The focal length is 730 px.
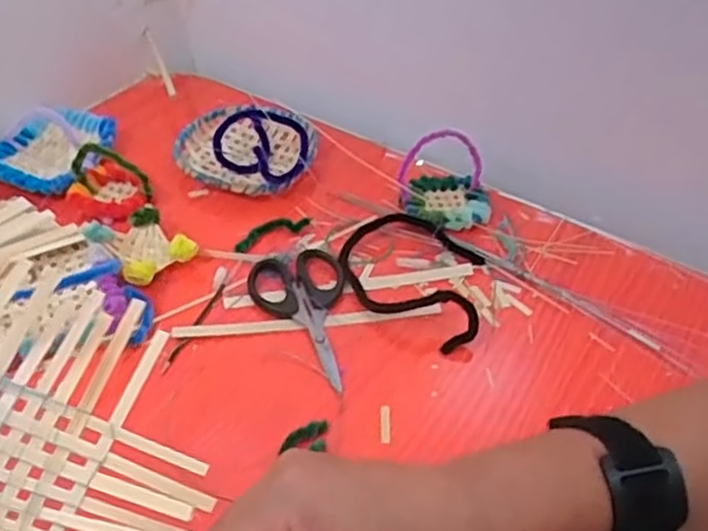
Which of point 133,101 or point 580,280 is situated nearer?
point 580,280

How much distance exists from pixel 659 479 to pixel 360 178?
34.3 cm

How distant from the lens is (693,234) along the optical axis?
721 millimetres

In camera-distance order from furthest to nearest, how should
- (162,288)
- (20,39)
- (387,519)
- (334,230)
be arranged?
(20,39)
(334,230)
(162,288)
(387,519)

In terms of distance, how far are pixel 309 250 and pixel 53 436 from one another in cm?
25.3

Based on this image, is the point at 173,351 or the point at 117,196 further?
the point at 117,196

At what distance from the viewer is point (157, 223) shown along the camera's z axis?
1.727ft

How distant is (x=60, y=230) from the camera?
50.8cm

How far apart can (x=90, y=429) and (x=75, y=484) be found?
2.2 centimetres

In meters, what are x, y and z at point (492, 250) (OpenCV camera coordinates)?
(0.101, -0.011, 0.531)

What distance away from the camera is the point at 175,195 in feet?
1.90

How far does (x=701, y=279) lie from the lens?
514 mm

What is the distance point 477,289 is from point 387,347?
7.7 centimetres

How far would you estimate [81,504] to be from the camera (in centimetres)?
28.0

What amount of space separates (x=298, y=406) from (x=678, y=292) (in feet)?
0.92

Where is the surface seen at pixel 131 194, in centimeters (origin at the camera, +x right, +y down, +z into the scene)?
(-17.0, -5.4, 57.3)

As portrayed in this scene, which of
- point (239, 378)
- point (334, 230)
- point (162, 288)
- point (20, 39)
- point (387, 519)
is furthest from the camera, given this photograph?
point (20, 39)

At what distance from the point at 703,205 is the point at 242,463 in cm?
52.2

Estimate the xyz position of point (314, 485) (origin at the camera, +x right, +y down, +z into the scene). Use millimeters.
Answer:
(-15, 84, 282)

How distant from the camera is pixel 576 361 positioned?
0.46 m

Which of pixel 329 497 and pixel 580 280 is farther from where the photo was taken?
pixel 580 280

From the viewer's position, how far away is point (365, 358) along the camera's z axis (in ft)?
1.51

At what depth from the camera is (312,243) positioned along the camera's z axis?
1.729 feet
